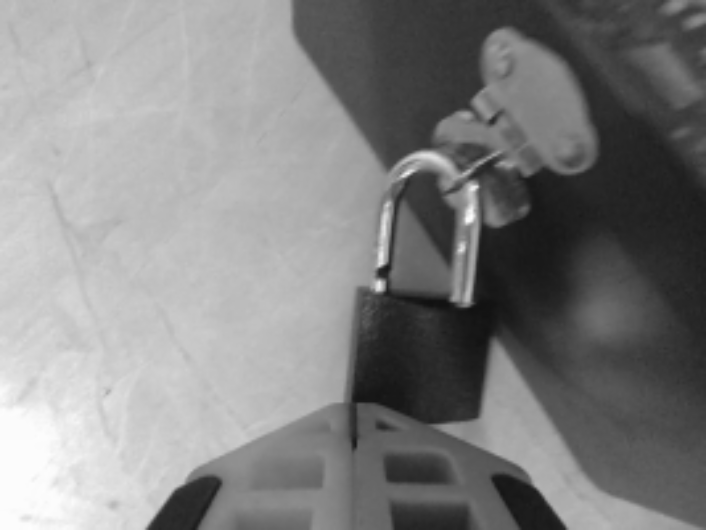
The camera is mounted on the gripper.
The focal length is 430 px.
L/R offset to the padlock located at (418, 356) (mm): 14 to the right
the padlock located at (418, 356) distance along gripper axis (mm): 9
